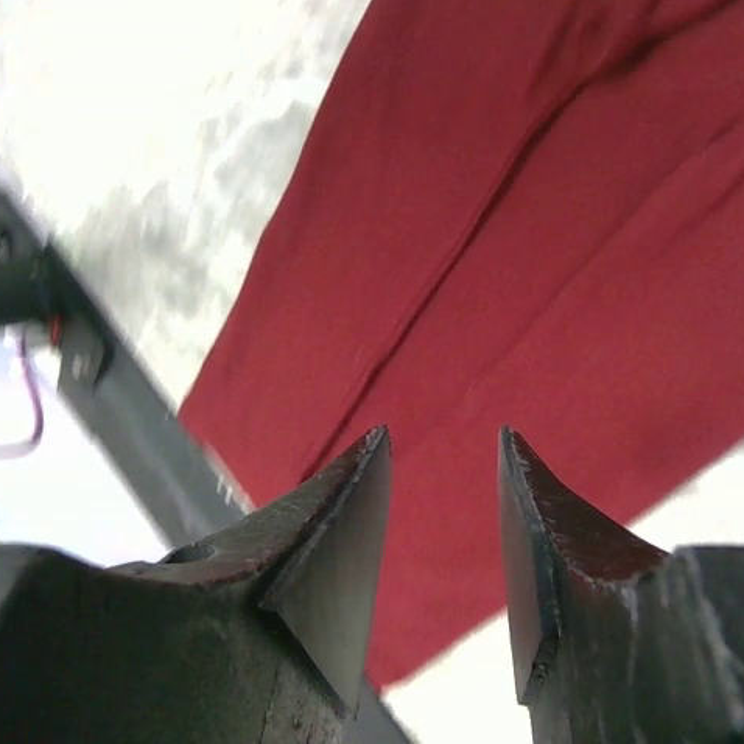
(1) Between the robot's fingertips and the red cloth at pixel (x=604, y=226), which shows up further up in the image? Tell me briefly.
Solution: In the image, the red cloth at pixel (x=604, y=226) appears further up.
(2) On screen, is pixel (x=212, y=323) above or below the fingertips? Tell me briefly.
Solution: Pixel (x=212, y=323) appears above the fingertips in the picture.
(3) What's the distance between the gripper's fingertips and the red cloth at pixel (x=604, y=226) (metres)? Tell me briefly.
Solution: I estimate 0.144 meters.
